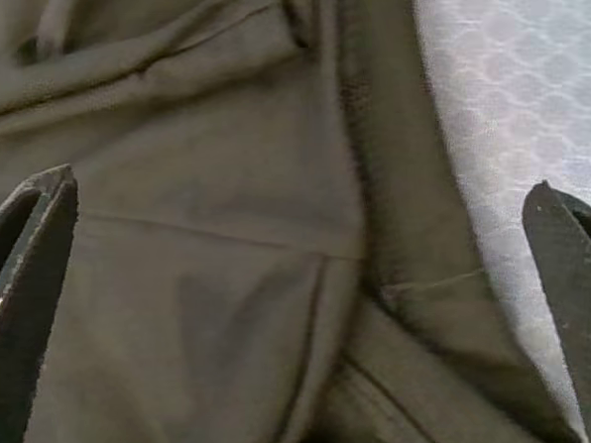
In camera coordinates, the surface at (122, 254) has a depth of 204 mm.
Of the surface at (16, 173) and the surface at (557, 48), nearest the camera position is the surface at (557, 48).
The distance from the camera to the surface at (318, 263) is 182 mm.
From the viewpoint of this photo, the surface at (417, 79) is 180 mm away.
The range from the camera to the surface at (473, 430) is 178 mm.
